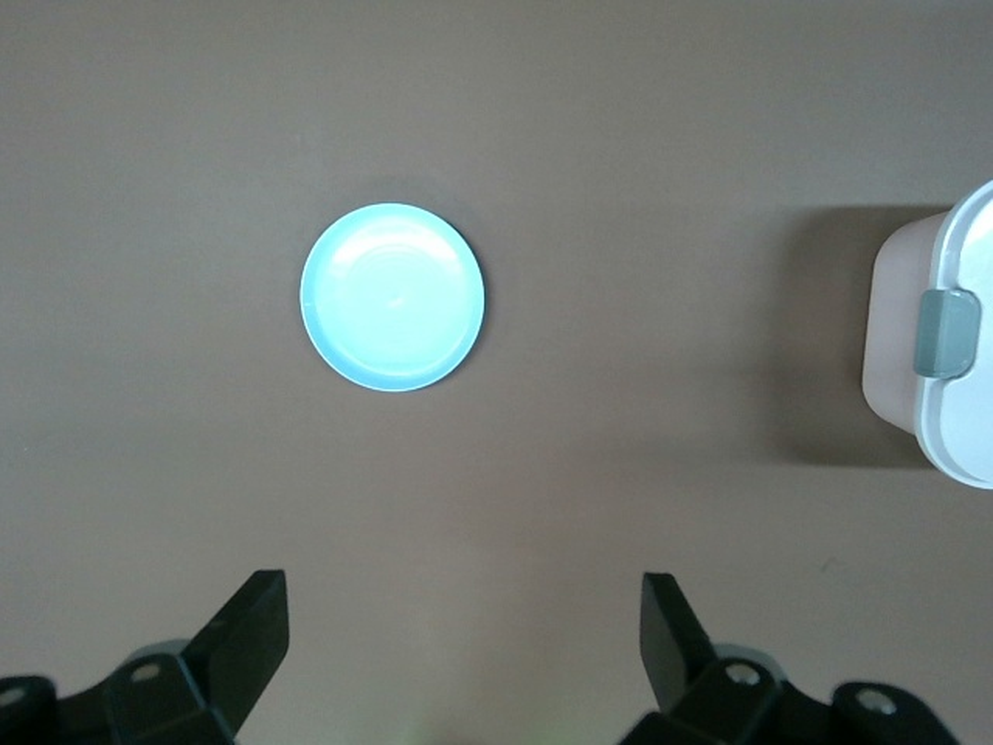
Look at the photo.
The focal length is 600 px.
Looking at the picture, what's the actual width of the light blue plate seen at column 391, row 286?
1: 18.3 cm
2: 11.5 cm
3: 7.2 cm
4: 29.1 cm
1
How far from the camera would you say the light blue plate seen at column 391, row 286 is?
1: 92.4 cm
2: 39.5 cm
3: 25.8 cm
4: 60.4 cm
4
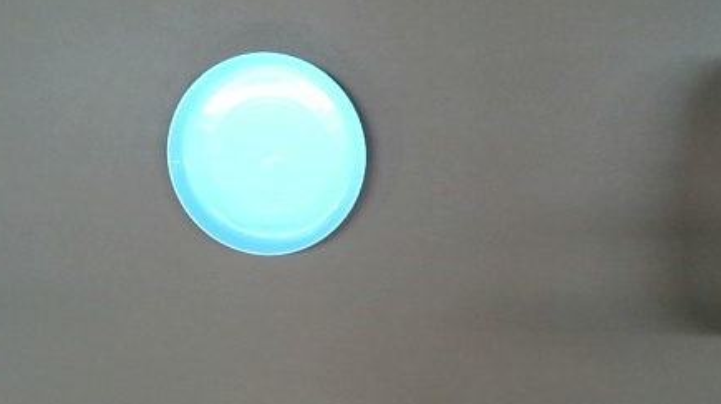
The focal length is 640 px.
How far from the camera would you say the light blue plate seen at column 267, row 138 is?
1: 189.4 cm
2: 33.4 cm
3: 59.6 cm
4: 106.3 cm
3
